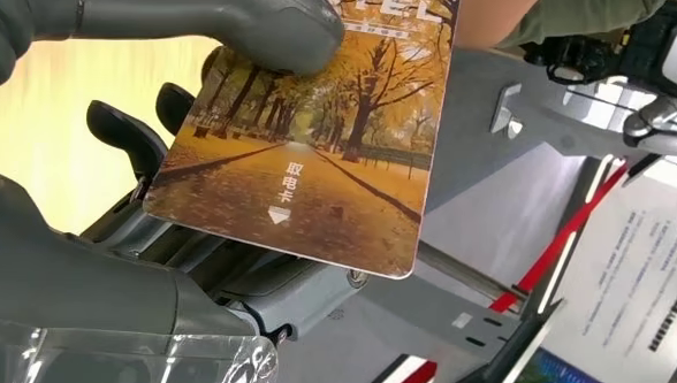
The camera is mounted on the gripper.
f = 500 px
Operator: How far does point <433, 209> lie from the point of view of this shot?
(A) 3.15m
(B) 1.85m
Robot: (A) 3.15m
Operator: Does point <506, 87> or point <580, 41> sit farther from the camera?
(A) point <506, 87>
(B) point <580, 41>
Robot: (A) point <506, 87>
Operator: I'd like the distance from the camera to point <487, 370>.
(A) 1.14m
(B) 2.16m
(C) 4.08m
Robot: (A) 1.14m
Operator: Out of point <584, 382> and point <520, 83>, which one is the farther away?
(A) point <520, 83>
(B) point <584, 382>
Robot: (B) point <584, 382>
